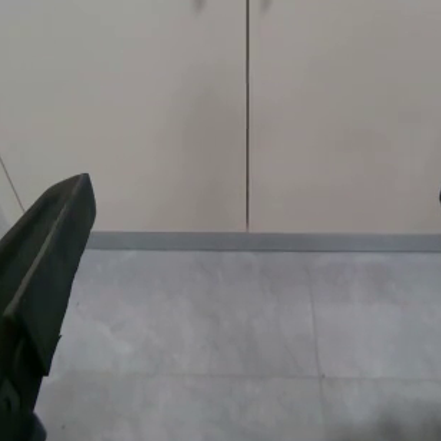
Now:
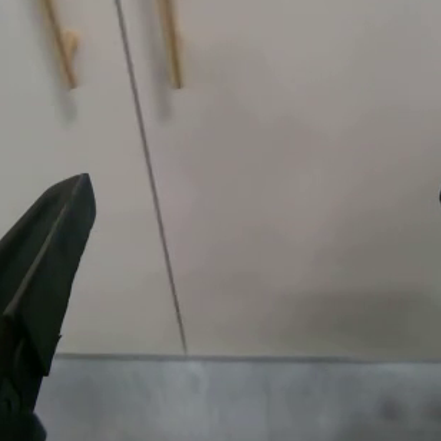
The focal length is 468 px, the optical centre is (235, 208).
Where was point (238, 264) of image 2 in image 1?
[299, 138]
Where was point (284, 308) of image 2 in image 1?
[328, 182]
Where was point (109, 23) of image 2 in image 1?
out of view
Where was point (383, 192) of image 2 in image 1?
[405, 73]
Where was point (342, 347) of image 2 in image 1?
[369, 223]
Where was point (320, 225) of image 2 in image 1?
[360, 102]
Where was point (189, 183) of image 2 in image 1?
[273, 66]
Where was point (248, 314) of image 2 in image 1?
[300, 188]
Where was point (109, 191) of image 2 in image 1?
[217, 71]
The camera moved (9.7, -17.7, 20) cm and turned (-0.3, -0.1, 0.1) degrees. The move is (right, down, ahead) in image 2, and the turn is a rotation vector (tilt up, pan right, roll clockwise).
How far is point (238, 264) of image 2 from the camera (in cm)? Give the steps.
Match in image 1: (299, 138)
Lens distortion: small
Without the rotation = (299, 138) rotated by (0.3, 0.1, -0.1) degrees = (300, 135)
Shift in y = 135 − 264 = -129 px
Pixels from centre = 135 − 208 = -73 px
Depth = (focal length × move down − pixels from centre × move ahead) / shift = (468 × (-17.7) − (-73) × 20) / (-129) = (-8283.6 − (-1460)) / (-129) = -6823.6 / (-129) = 52.9 cm
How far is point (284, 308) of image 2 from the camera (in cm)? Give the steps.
Match in image 1: (328, 182)
Lens distortion: small
Without the rotation = (328, 182) rotated by (0.3, 0.1, -0.1) degrees = (329, 179)
Shift in y = 179 − 308 = -129 px
Pixels from centre = 179 − 208 = -29 px
Depth = (focal length × move down − pixels from centre × move ahead) / shift = (468 × (-17.7) − (-29) × 20) / (-129) = (-8283.6 − (-580)) / (-129) = -7703.6 / (-129) = 59.7 cm
